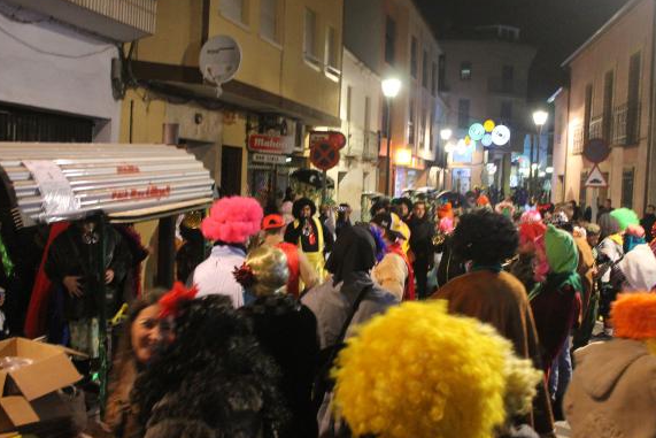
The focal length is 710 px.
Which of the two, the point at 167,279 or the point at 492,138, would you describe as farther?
the point at 492,138

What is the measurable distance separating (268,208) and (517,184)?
188 feet

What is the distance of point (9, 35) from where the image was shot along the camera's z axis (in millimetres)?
8527

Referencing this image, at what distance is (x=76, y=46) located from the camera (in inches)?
385

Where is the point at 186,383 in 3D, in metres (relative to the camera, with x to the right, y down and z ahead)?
(-0.54, 0.62, 2.70)

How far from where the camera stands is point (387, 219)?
8.97 m

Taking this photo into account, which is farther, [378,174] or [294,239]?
[378,174]

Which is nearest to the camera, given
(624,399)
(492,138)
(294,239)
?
(624,399)

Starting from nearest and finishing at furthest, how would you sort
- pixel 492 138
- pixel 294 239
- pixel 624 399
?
1. pixel 624 399
2. pixel 294 239
3. pixel 492 138

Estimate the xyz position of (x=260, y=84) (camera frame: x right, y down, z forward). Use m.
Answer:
(-1.38, -2.74, 14.52)

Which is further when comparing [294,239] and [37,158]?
[294,239]

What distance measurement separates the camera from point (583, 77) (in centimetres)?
3561

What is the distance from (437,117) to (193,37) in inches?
1508

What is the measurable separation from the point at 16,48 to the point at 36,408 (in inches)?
230

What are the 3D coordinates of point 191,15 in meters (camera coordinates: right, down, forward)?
(-2.30, -3.42, 11.98)

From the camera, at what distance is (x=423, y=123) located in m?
42.6

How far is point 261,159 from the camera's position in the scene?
51.9 feet

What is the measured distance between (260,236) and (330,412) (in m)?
5.58

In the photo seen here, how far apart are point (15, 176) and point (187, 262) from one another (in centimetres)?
508

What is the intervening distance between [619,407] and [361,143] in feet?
76.8

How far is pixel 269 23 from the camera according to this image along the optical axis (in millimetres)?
15485

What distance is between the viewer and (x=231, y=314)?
298 cm

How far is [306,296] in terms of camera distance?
4947mm
